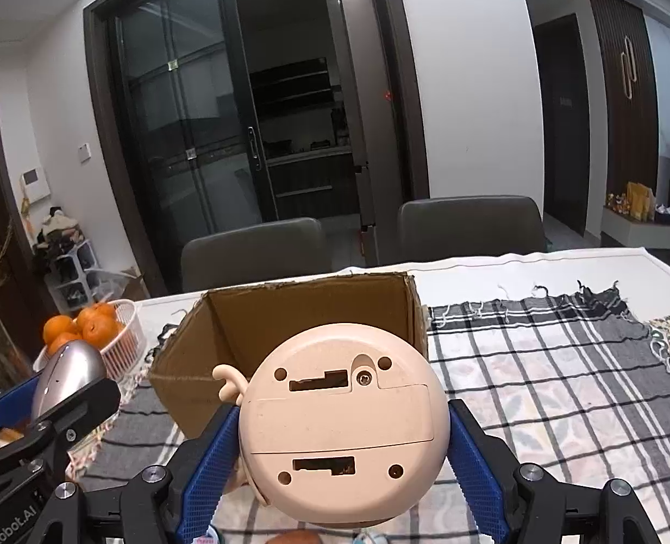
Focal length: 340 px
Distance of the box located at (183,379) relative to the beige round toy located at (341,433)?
approx. 0.191m
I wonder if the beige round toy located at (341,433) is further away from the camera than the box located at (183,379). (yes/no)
no
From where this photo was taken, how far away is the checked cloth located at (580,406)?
approx. 0.293m
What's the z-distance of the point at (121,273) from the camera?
approx. 1.613m
